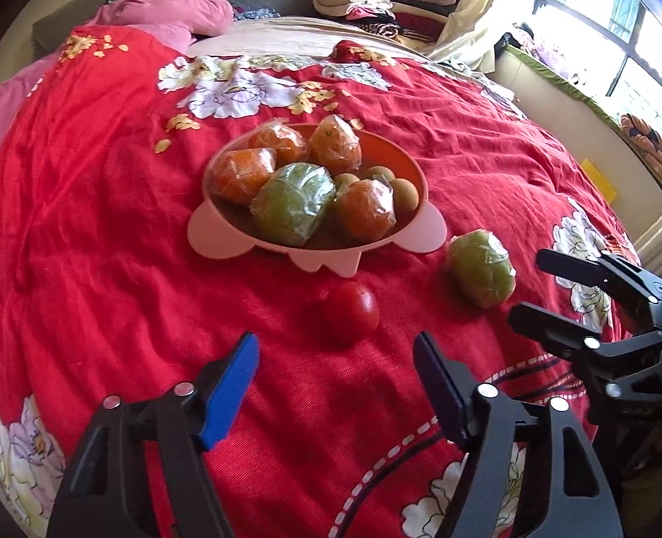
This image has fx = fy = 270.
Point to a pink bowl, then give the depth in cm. (230, 240), 13.8 cm
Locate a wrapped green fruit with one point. (482, 269)
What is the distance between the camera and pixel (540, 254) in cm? 15.3 cm
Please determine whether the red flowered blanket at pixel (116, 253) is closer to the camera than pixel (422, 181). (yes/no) Yes
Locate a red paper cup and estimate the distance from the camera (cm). I can't see the red paper cup here.
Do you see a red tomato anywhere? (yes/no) Yes
